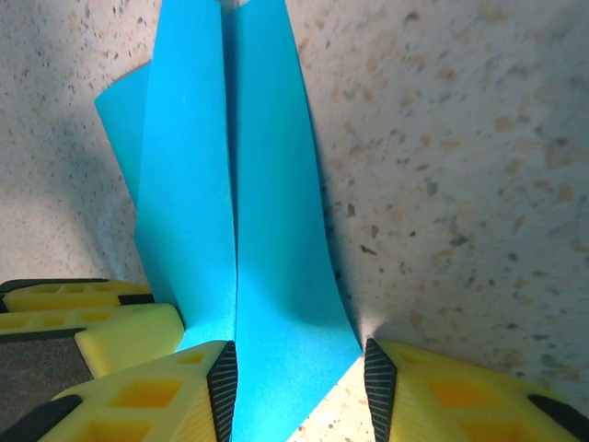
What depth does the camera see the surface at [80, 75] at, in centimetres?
14.5 centimetres
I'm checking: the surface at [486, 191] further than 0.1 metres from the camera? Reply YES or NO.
NO
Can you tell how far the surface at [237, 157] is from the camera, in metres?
0.100 metres
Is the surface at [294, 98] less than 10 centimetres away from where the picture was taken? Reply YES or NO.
YES
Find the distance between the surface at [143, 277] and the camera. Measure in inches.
6.6 inches
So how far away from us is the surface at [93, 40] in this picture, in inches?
5.1 inches
